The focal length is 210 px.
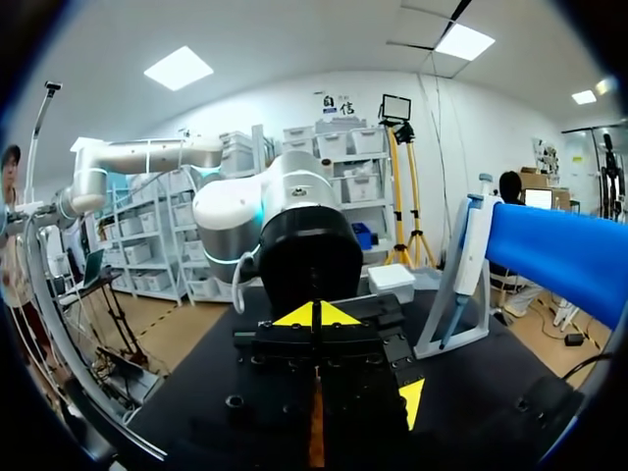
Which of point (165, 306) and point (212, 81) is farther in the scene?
point (165, 306)

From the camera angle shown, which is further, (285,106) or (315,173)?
(285,106)

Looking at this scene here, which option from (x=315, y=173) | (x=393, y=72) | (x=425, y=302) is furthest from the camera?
(x=393, y=72)

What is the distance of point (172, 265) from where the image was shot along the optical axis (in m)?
2.206

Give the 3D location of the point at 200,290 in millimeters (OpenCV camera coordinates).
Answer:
(-1318, 697, 1989)

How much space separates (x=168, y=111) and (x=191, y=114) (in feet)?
1.317

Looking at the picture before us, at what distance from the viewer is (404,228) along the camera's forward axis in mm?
2237

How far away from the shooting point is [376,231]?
233.0 cm

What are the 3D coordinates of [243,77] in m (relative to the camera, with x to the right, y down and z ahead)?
(-0.882, -1.810, 1.863)

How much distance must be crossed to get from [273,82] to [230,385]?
284.2cm

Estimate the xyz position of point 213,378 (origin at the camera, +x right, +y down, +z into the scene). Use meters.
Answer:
(-0.196, 0.280, 0.276)

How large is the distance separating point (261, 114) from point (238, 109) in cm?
34.3

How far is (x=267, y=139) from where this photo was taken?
2.047 meters

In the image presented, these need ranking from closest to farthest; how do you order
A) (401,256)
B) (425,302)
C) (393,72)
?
(425,302) → (401,256) → (393,72)

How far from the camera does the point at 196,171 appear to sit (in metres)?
0.513

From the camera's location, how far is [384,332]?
0.135 meters

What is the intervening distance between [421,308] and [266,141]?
6.954ft

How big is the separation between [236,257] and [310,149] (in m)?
1.720

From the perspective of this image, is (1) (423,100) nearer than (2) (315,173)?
No

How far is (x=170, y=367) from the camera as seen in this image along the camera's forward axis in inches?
39.96

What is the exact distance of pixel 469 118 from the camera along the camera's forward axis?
2.001m

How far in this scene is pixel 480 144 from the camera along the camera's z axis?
2051 mm

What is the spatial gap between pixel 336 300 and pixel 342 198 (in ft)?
5.696
